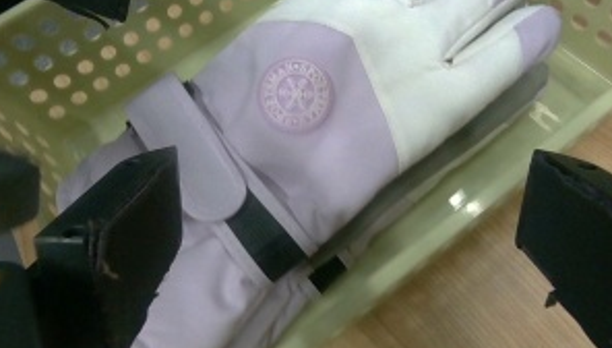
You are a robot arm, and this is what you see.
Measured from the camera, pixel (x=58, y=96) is 25.5 cm away.
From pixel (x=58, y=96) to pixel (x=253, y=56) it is 13.6 cm.
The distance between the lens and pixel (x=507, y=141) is 22.9 cm.
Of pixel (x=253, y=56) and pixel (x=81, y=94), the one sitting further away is pixel (x=81, y=94).
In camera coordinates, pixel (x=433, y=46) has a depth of 18.1 cm.
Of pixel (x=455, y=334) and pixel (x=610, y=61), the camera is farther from pixel (x=610, y=61).
